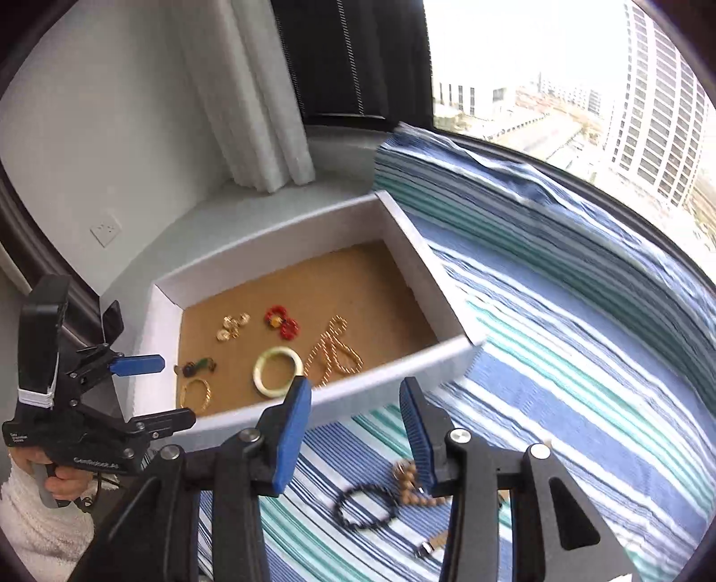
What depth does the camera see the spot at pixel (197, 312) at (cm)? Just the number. 46.6
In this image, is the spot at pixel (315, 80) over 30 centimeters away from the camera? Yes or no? yes
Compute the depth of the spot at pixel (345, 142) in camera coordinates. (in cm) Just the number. 56.7
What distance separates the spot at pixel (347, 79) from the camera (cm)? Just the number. 52.6
